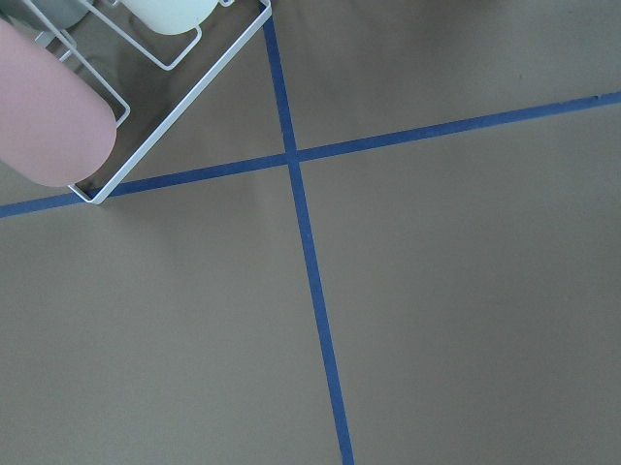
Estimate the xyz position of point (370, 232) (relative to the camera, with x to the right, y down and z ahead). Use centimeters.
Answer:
(5.1, -0.3, 38.7)

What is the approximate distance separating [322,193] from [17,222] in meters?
0.267

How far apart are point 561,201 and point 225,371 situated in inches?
12.65

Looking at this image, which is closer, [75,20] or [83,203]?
[75,20]

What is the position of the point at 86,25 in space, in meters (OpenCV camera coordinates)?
(-0.198, -0.185, 0.397)

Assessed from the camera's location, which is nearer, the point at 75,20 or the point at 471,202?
the point at 75,20

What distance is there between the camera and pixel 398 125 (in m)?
0.390

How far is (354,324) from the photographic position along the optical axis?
15.13 inches

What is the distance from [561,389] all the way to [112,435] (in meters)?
0.382

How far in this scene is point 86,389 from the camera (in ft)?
1.265

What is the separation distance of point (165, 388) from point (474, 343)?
0.266 metres

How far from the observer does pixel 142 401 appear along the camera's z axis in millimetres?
384

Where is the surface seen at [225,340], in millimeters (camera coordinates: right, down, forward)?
(-73, 90, 385)

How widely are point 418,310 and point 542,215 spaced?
0.134m

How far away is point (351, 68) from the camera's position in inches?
15.47

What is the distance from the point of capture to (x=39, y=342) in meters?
0.388

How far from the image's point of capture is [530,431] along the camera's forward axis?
37.8 cm

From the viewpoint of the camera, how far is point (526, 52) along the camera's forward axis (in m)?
0.391

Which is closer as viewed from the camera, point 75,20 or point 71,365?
point 75,20

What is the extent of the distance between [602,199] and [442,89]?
0.165m

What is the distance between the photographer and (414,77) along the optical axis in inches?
15.42
